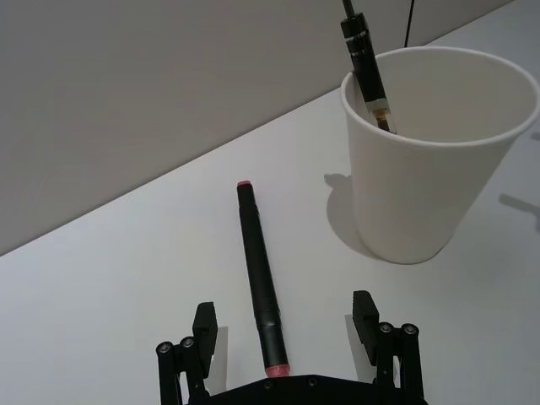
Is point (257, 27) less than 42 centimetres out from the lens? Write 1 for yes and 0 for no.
1

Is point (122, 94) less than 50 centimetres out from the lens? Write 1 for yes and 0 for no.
1

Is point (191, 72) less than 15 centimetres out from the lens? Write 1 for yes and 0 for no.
0

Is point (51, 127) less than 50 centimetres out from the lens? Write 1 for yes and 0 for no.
1

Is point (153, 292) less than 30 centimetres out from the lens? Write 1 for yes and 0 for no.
1

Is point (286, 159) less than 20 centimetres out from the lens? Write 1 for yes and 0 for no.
0

